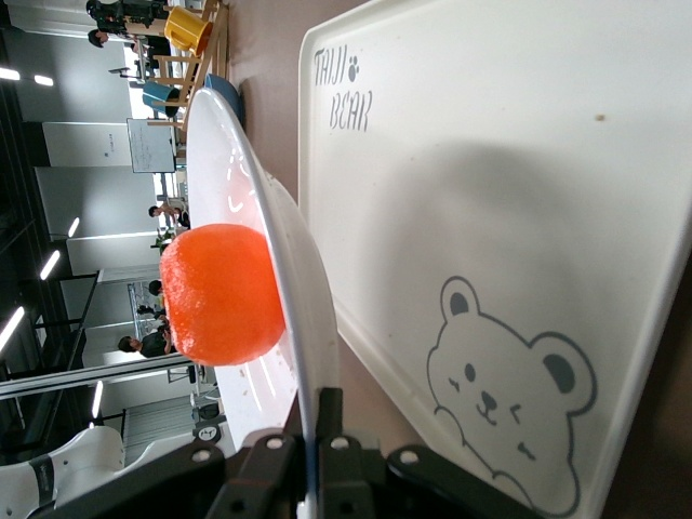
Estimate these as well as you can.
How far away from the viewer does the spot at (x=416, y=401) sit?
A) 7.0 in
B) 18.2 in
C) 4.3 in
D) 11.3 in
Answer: D) 11.3 in
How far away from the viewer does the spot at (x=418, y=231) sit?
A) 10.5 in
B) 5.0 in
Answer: A) 10.5 in
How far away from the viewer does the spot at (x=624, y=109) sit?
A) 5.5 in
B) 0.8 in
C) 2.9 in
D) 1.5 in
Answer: A) 5.5 in
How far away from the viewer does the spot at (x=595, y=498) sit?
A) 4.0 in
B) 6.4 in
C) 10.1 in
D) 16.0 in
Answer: B) 6.4 in
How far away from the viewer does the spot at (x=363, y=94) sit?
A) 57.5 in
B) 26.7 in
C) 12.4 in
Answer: C) 12.4 in
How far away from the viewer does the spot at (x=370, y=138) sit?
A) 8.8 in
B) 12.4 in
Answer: B) 12.4 in
